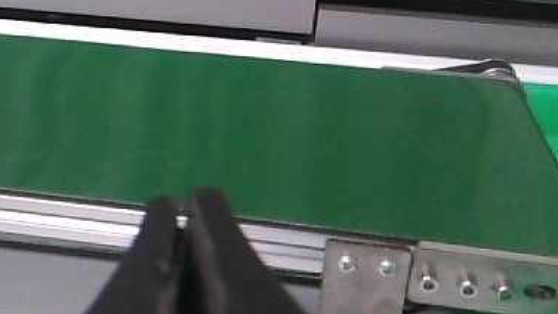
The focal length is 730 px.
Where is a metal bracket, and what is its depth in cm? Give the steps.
Position in the image: (366, 274)
Edges: (320, 303), (401, 312)
Size in pixels = sqrt((401 - 320)**2 + (312 - 303)**2) = 81 px
Actual size ~ 3.2 cm
Distance from the camera = focal length * actual size / size in pixels = 730 * 3.2 / 81 = 28.8 cm
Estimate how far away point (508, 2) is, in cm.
58.4
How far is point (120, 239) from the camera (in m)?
0.311
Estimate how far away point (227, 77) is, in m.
0.410
